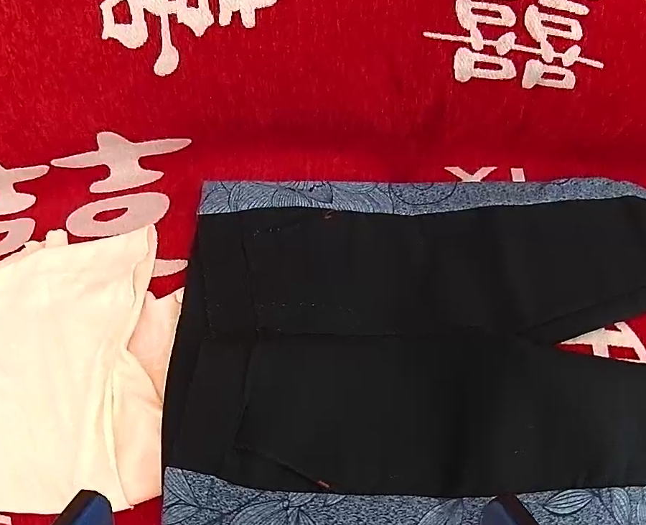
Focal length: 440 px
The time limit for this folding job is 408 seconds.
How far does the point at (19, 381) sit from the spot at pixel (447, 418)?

43.3 cm

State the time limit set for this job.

The time limit is 408 seconds.

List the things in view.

black pants, cream fabric, blue patterned fabric, red cloth, gripper tips

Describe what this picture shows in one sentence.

Black pants lie beside folded cream-coloured fabric on a red cloth with pale Chinese-style characters, with blue patterned fabric showing around the pants and dark gripper tips at the bottom edge.

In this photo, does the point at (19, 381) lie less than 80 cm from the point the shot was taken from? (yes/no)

yes

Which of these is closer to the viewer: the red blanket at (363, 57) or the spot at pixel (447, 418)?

the spot at pixel (447, 418)

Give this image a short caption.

Clothes laid out on red fabric

